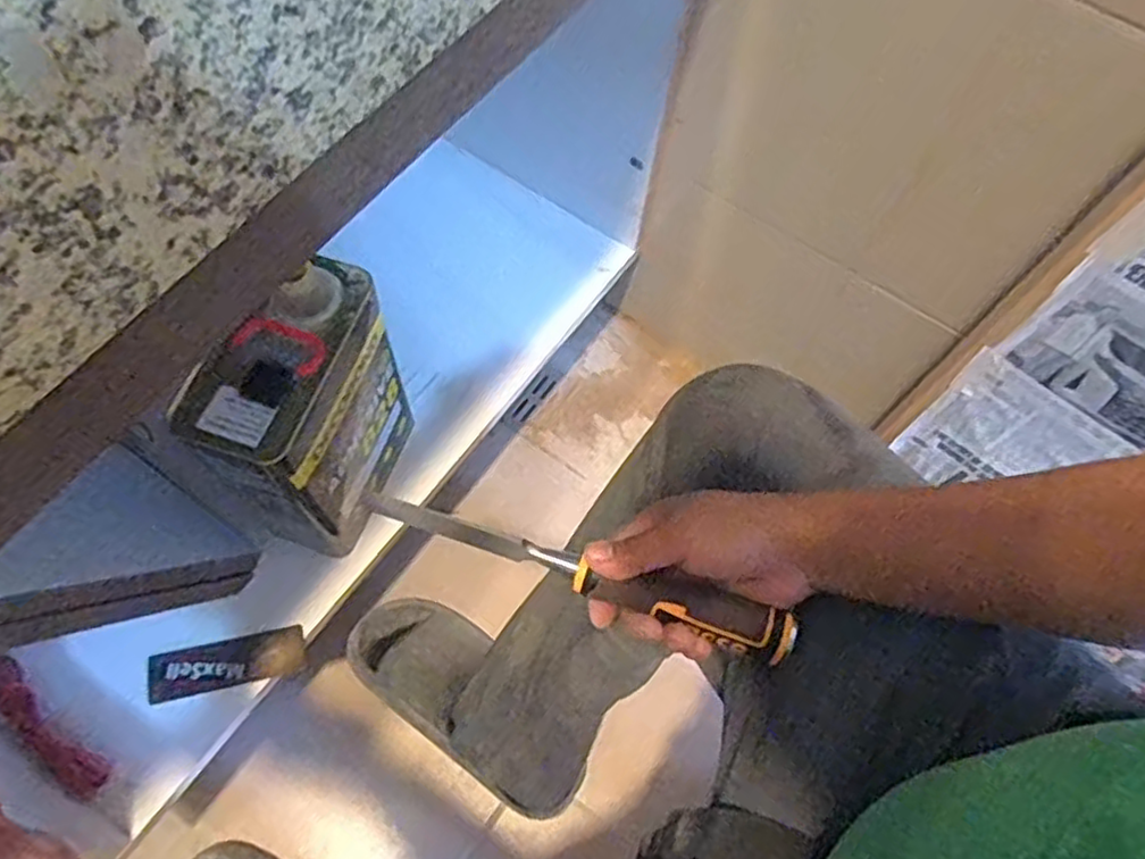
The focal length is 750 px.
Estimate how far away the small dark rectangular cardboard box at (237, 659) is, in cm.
68.7
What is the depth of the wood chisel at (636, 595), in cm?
46.1
